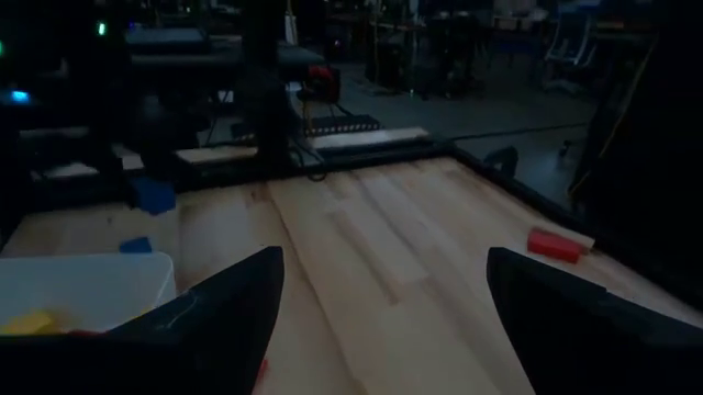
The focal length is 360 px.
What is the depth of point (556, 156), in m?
3.148
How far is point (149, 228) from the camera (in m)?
0.485
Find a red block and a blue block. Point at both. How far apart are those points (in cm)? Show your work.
Red block: at (547, 245), depth ≈ 46.9 cm
Blue block: at (157, 195), depth ≈ 43.3 cm
Gap in the image plane ≈ 49.8 cm
Depth gap = 46.9 − 43.3 = 3.6 cm
Total distance = √(gap in the image plane² + depth gap²) = √(49.8² + 3.6²) = 49.9 cm
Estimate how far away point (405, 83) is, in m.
5.022
